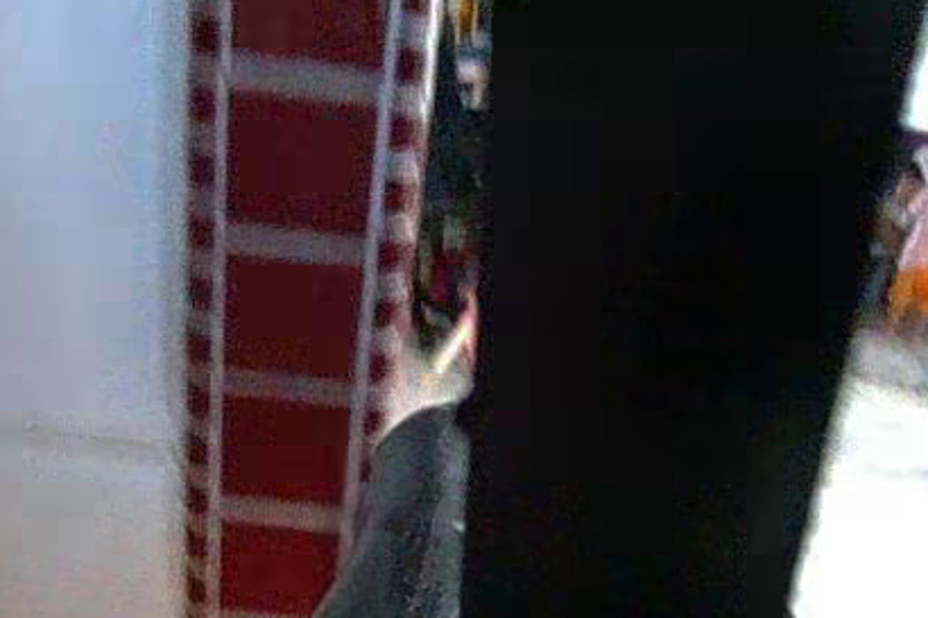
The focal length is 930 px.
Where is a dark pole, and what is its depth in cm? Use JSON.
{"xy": [700, 62], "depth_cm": 4.9}
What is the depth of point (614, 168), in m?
0.051
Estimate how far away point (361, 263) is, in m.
0.309
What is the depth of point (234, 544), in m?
0.357
